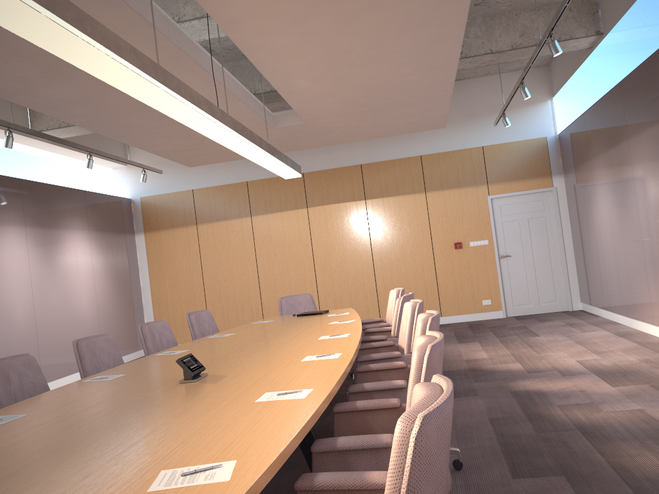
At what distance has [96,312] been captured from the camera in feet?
31.1

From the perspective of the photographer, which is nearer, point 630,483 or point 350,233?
point 630,483

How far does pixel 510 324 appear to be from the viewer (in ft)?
29.8

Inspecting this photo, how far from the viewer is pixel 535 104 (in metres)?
9.94

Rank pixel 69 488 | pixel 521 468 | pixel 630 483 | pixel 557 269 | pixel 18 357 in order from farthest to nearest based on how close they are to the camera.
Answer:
1. pixel 557 269
2. pixel 18 357
3. pixel 521 468
4. pixel 630 483
5. pixel 69 488

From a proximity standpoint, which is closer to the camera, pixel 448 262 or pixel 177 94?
pixel 177 94

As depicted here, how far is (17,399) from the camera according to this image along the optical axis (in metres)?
3.75

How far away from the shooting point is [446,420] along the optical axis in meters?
1.40

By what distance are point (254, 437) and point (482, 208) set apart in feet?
28.5

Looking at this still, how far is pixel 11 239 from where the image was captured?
7717mm

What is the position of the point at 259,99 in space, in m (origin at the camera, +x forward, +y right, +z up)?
(8.11, -0.99, 2.10)

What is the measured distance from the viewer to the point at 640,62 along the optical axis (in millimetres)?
6148

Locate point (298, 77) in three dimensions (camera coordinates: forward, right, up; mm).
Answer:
(5385, -288, 1600)

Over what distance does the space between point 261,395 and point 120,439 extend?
680 mm

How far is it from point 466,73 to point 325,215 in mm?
3474

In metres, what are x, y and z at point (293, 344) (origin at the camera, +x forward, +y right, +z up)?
(4.27, -0.27, -0.73)

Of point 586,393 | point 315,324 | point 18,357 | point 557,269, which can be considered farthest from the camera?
point 557,269

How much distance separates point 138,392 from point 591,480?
248 centimetres

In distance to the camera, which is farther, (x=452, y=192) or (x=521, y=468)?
(x=452, y=192)

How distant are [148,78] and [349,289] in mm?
7695

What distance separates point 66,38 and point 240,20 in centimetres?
183

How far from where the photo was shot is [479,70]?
9691 millimetres

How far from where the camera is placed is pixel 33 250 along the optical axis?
8.13 m
